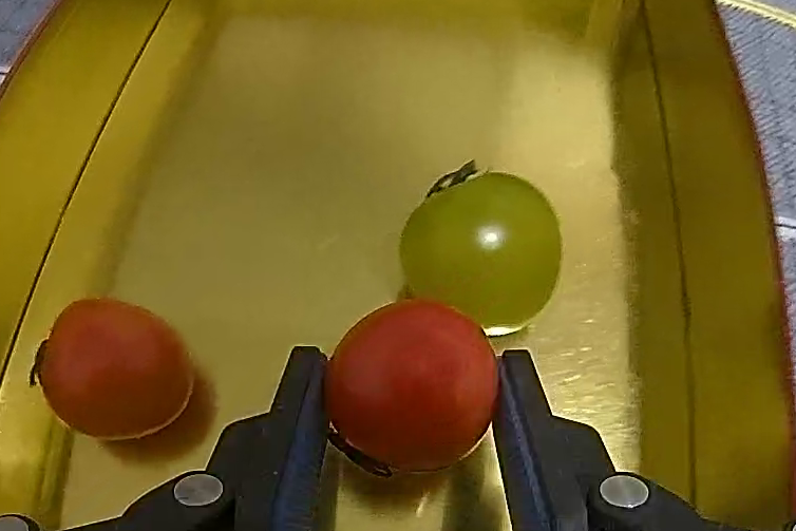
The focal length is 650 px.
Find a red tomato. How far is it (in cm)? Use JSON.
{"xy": [413, 376], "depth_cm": 10.3}
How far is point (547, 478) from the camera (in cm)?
8.0
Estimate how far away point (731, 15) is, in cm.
23.8
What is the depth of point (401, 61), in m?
0.208
